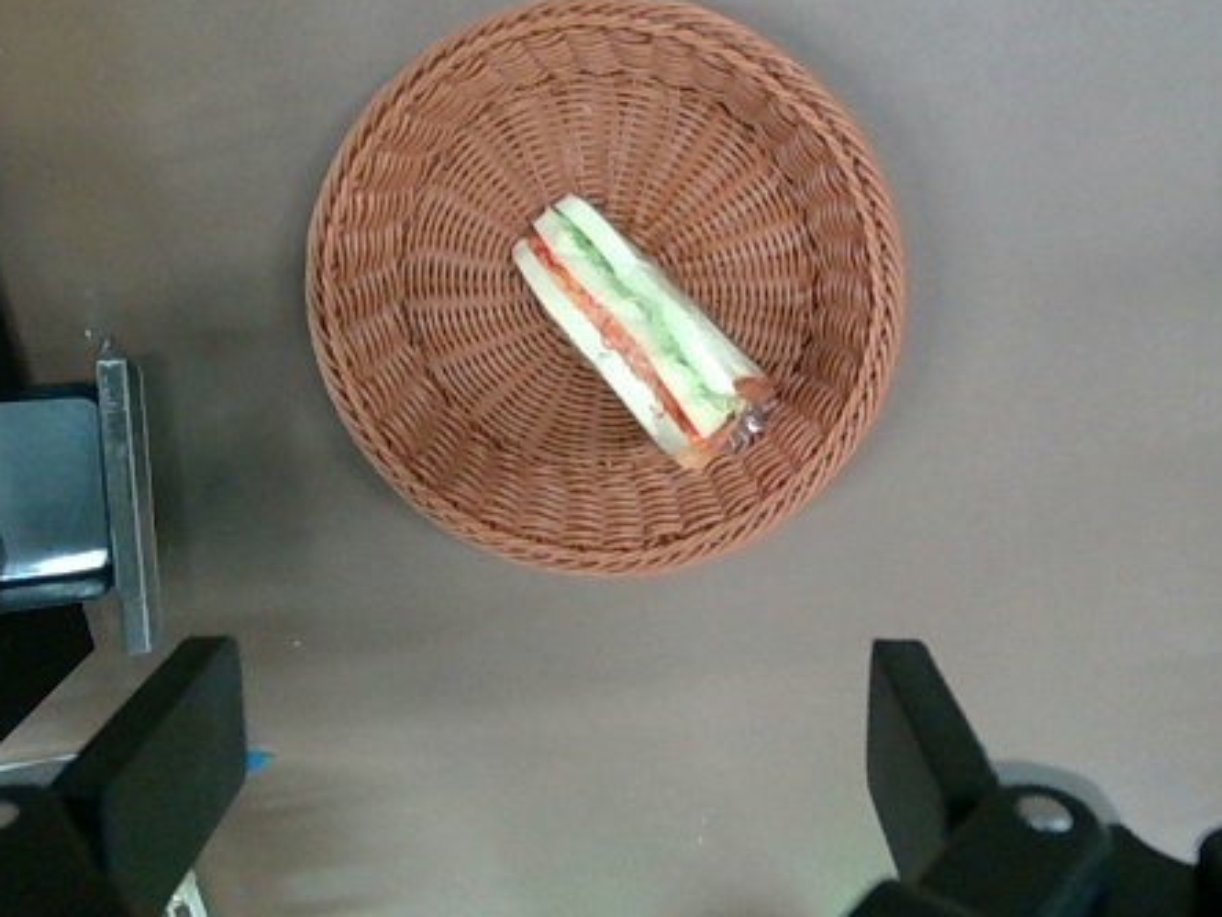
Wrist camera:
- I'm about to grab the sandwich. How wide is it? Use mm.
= 54
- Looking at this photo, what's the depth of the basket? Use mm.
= 575
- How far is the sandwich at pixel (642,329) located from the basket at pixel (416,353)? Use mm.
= 148
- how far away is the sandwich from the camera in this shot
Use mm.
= 491
